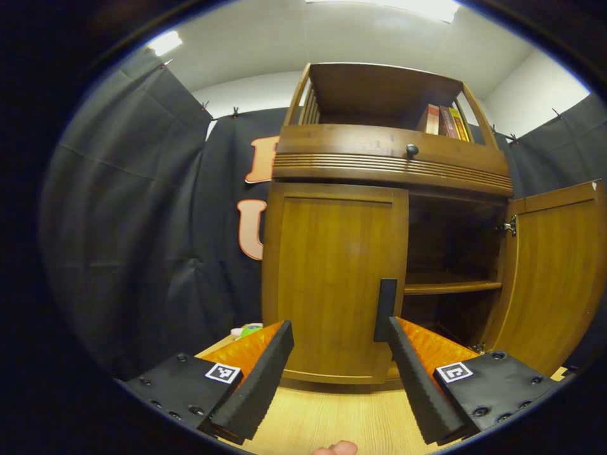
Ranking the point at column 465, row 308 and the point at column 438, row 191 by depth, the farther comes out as the point at column 465, row 308.
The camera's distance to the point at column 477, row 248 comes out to 0.420 m.
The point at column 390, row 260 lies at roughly 0.348 m from the camera.
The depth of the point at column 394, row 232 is 0.352 m.
